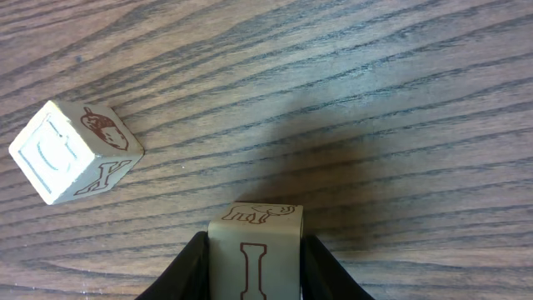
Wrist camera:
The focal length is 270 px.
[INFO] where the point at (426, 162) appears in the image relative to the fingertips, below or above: Above.
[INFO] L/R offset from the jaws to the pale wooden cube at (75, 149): 7.0 cm to the left.
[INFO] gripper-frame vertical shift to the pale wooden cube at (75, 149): 3.0 cm up.
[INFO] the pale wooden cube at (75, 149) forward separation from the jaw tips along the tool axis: 1.8 cm.
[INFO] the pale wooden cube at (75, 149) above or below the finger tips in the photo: Above.
